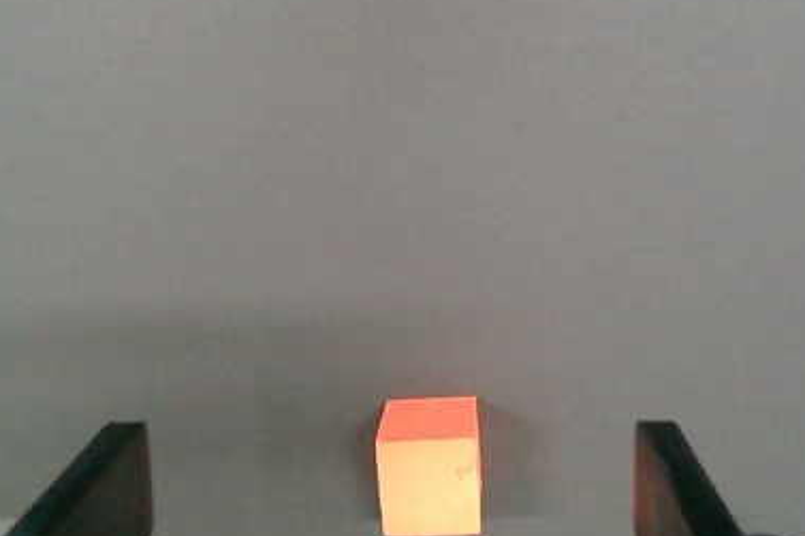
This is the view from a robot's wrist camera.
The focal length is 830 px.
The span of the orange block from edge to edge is 6.0 centimetres.
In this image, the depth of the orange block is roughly 50.2 centimetres.
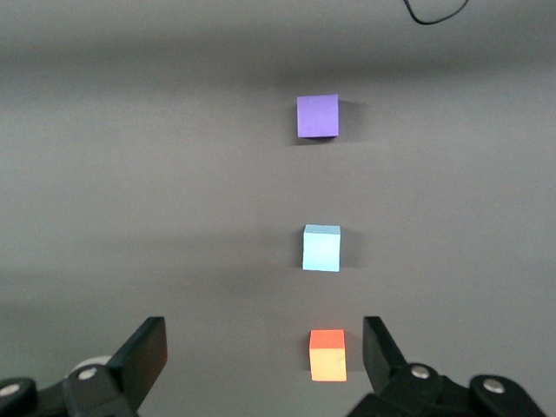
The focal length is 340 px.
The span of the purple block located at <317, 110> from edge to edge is 6.0 centimetres.
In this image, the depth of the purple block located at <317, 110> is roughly 49.9 centimetres.
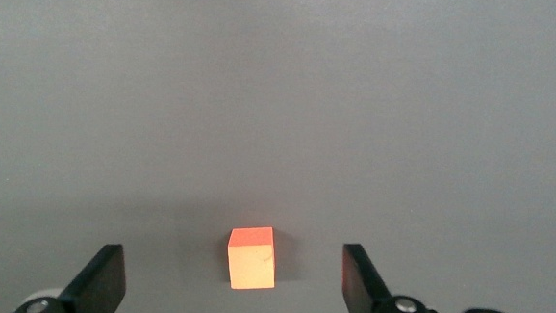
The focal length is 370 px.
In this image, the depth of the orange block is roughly 50.8 centimetres.
